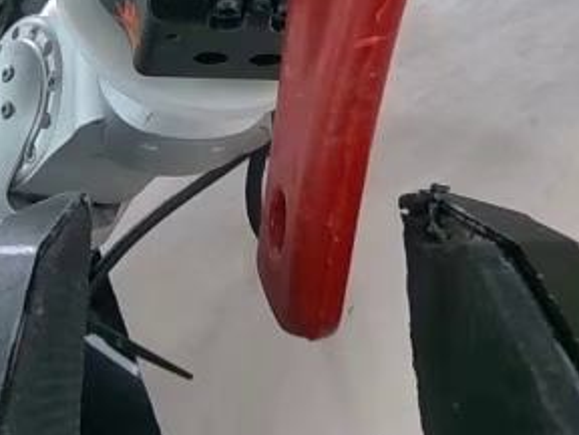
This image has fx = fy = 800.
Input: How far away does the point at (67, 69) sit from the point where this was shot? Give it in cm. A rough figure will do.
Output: 22 centimetres.
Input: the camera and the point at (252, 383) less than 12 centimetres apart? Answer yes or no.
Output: No.
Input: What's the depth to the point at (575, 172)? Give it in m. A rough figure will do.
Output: 0.23 metres.
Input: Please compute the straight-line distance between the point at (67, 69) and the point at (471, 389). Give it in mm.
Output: 172 millimetres.
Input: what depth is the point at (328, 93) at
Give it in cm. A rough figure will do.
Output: 7 centimetres.
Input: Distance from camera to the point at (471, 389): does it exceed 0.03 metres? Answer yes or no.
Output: Yes.
